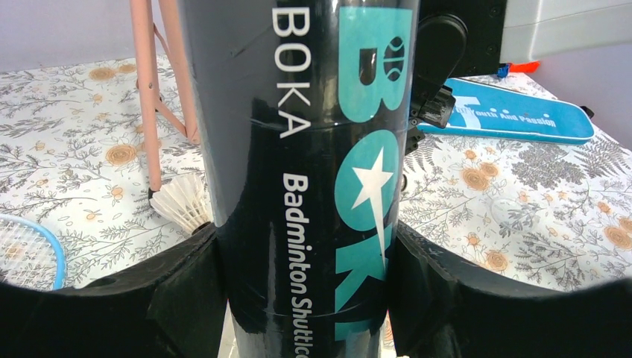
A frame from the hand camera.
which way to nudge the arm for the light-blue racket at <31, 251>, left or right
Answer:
Left.
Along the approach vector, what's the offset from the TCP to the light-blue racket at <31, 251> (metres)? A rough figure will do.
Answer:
Around 0.08 meters.
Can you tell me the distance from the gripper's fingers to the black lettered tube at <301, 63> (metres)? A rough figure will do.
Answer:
Around 0.09 meters.
